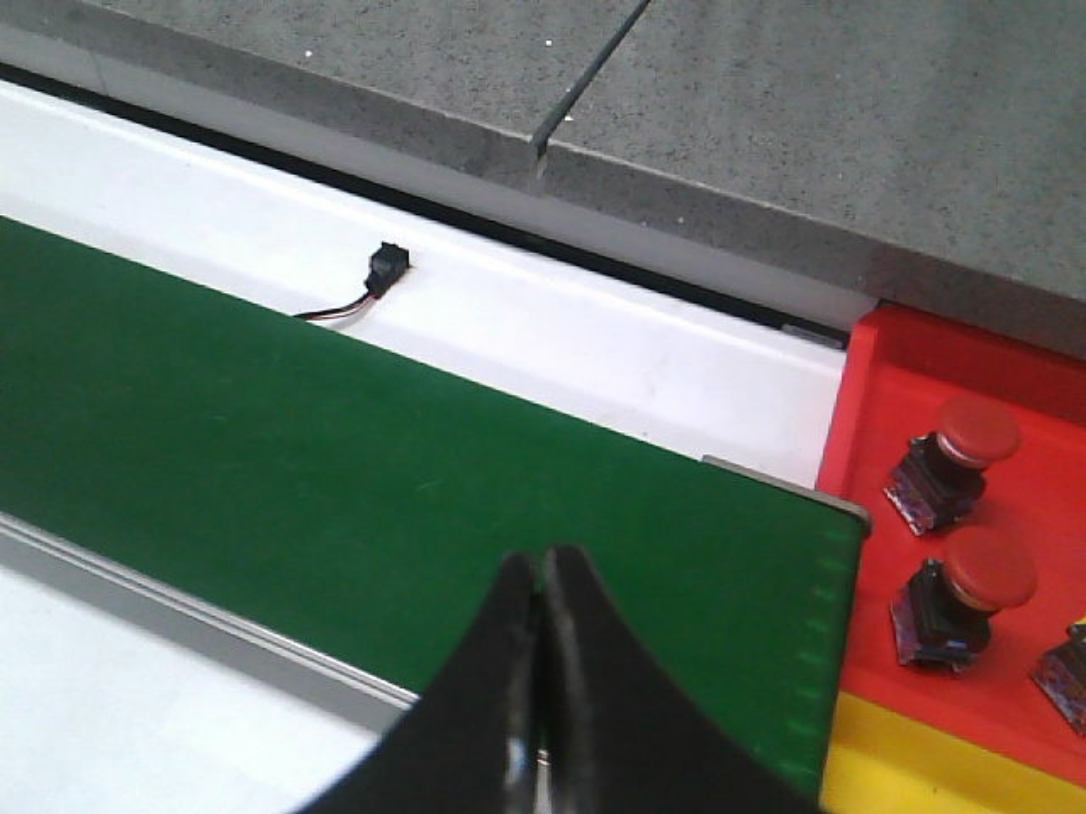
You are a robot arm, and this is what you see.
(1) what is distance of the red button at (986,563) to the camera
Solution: 13.8 in
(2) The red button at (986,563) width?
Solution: 1.4 in
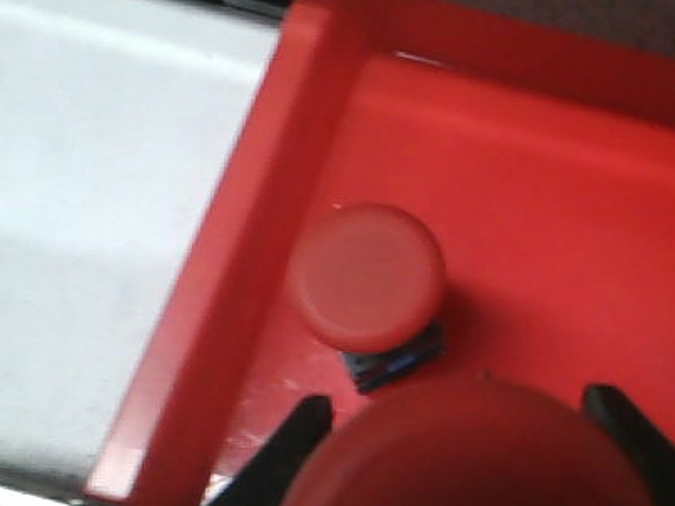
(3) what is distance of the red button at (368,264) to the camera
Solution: 7.9 in
